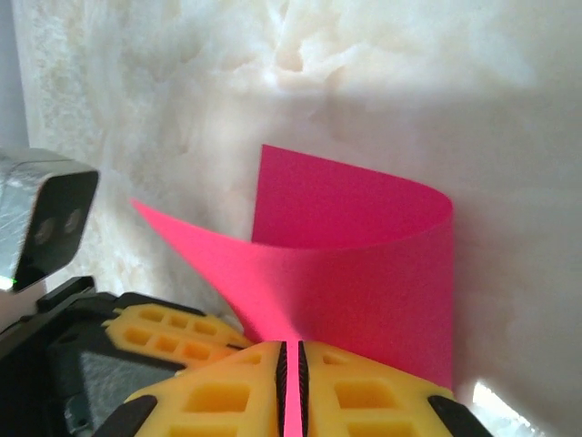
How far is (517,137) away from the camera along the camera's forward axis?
7.8cm

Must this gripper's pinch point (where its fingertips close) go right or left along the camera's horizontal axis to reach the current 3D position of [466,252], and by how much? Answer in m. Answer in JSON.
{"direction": "right", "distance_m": 0.043}

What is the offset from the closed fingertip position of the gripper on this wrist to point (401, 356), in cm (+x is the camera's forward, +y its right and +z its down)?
(0.4, 2.9, 0.1)

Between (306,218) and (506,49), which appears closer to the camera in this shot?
(506,49)

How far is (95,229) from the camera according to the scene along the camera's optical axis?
32.6 centimetres

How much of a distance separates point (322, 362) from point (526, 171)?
0.199 ft

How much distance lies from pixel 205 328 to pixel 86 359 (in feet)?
0.168

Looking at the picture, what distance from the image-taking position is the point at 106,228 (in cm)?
29.8

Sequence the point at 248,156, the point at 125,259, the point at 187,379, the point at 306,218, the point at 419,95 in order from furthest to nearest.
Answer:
the point at 125,259, the point at 248,156, the point at 306,218, the point at 419,95, the point at 187,379

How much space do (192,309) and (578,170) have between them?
15.3 centimetres

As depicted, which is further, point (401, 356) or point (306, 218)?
point (306, 218)

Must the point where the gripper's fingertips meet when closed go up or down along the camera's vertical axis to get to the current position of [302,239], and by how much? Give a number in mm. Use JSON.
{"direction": "up", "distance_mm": 29}

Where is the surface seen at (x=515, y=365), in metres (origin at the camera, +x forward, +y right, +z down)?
(0.083, 0.053, 0.034)

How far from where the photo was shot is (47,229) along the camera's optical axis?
0.122 m

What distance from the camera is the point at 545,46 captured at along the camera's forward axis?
2.85 inches

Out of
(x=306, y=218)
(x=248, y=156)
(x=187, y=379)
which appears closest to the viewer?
(x=187, y=379)

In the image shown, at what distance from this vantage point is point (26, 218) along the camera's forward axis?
11.1 cm

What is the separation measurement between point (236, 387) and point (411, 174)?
2.69 inches

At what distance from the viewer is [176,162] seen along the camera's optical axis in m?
0.194

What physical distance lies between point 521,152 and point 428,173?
0.022 m

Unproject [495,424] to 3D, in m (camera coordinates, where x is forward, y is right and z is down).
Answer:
(0.088, 0.051, 0.050)

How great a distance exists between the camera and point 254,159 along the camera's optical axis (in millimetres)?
145

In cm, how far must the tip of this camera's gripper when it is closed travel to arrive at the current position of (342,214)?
4.6

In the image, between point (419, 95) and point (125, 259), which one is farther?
point (125, 259)

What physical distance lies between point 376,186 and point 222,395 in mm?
68

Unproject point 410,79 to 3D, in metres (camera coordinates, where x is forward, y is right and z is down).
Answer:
(0.094, 0.031, -0.038)

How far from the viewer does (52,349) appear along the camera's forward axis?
0.403ft
